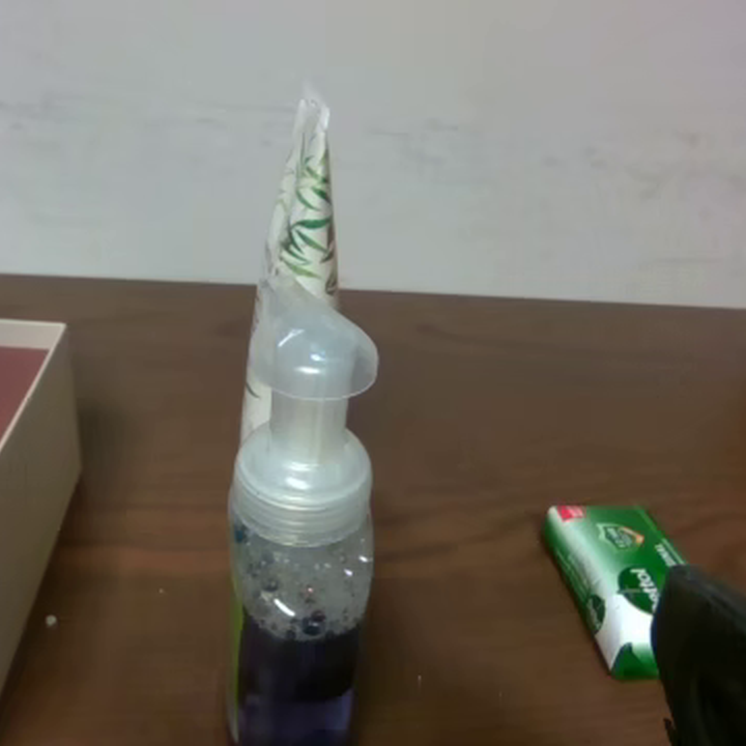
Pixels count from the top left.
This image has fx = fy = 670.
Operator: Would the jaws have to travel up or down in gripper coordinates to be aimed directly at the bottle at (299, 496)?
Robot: In the end effector's frame, pointing straight at the bottle at (299, 496) requires the gripper to move down.
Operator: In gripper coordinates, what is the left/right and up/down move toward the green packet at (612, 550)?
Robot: In the gripper frame, pointing the fingers straight at the green packet at (612, 550) calls for a shift of 13.8 cm to the right and 13.8 cm down.
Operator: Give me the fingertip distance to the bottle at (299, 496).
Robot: 8.9 cm.
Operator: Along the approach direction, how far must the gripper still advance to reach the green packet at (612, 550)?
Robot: Around 18.3 cm to go.
